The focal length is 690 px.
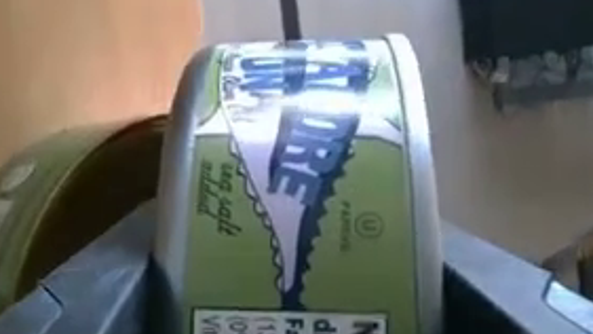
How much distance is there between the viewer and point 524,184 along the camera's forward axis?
3.19m

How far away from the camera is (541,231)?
3.32 metres

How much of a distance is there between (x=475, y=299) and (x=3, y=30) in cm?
11.8

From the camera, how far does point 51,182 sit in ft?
0.42

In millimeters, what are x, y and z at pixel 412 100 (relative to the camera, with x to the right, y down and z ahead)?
(14, -8, 87)

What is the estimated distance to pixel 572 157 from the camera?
12.192 feet

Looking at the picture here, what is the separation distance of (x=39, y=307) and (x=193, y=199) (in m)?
0.02

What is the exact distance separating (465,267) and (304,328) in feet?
0.07

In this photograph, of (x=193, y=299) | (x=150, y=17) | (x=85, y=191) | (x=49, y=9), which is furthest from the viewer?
(x=150, y=17)

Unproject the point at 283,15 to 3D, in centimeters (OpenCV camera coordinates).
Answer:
(-3.9, -41.6, 186.1)

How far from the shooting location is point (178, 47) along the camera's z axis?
0.19m

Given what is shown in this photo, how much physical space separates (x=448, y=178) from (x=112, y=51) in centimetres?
249.4

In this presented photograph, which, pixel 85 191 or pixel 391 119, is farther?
pixel 85 191

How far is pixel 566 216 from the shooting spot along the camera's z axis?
3584mm

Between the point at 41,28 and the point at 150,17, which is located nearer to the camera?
the point at 41,28

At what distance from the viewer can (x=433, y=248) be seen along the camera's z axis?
0.262 ft

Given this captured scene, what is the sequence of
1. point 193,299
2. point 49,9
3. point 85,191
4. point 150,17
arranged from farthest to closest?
point 150,17, point 49,9, point 85,191, point 193,299

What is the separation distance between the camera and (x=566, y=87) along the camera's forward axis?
2.89 m

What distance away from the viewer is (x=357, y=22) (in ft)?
7.06

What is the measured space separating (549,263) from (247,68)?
11.495 feet

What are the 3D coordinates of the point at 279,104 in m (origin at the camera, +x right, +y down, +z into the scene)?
(-0.002, -0.008, 0.086)

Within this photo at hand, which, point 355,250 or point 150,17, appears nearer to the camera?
point 355,250
